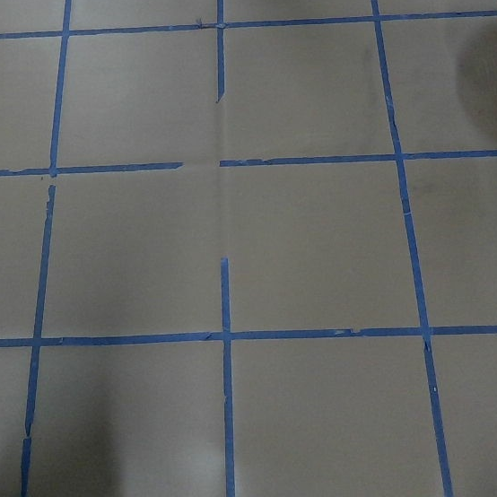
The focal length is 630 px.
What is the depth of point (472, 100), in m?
0.904
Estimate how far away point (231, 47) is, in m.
0.962
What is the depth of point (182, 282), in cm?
81.5
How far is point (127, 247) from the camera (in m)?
0.839
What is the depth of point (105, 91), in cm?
94.2
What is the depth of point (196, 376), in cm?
76.8
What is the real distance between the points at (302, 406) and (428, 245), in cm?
26.7
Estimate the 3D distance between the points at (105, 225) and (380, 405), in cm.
41.8
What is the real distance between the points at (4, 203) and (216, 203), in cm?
29.7
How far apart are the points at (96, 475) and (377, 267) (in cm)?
42.4
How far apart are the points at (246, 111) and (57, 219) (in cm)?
30.8
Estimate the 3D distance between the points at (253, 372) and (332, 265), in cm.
17.0
